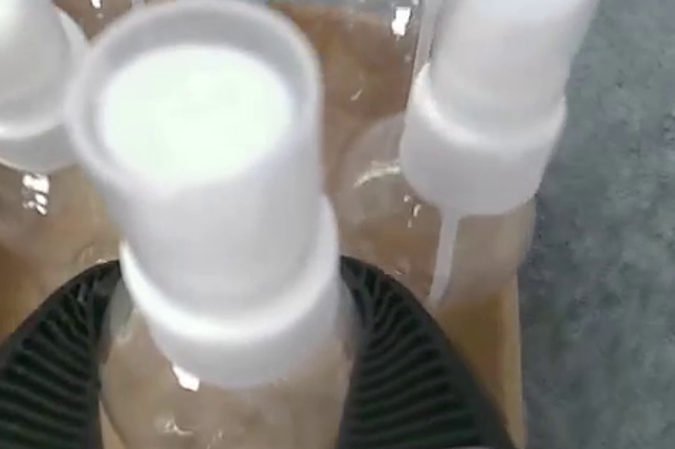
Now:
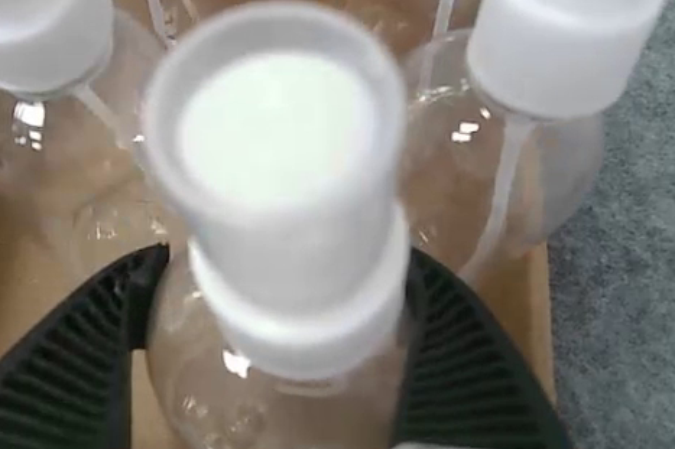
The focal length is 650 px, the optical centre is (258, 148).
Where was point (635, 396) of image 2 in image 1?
[606, 428]
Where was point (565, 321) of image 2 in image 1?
[540, 355]
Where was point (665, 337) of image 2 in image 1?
[636, 370]
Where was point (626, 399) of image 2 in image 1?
[598, 431]
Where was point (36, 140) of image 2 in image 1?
[42, 205]
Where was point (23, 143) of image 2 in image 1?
[30, 207]
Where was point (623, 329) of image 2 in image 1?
[596, 364]
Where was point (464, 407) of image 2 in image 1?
on the gripper
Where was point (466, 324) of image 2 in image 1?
on the gripper
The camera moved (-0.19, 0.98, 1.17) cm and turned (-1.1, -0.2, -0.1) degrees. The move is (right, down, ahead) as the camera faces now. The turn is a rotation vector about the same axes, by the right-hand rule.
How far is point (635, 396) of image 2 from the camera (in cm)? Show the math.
Same point in image 1: (606, 428)
Lens distortion: small
Corrected for the turn = (606, 428) rotated by (1.1, 0.2, 0.1) degrees = (606, 414)
Parallax in x = 606 - 635 = -29 px
Pixels from centre = 606 - 258 = 348 px
Depth = (focal length · move right - pixels from centre · move ahead) / parallax = (650 · (-0.19) - 348 · 1.17) / (-29) = (-123.5 - 407.16) / (-29) = -530.66 / (-29) = 18.3 cm
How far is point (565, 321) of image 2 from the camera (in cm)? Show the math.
Same point in image 1: (540, 355)
Lens distortion: small
Corrected for the turn = (540, 355) rotated by (1.1, 0.2, 0.1) degrees = (541, 342)
Parallax in x = 541 - 565 = -24 px
Pixels from centre = 541 - 258 = 283 px
Depth = (focal length · move right - pixels from centre · move ahead) / parallax = (650 · (-0.19) - 283 · 1.17) / (-24) = (-123.5 - 331.11) / (-24) = -454.61 / (-24) = 18.9 cm
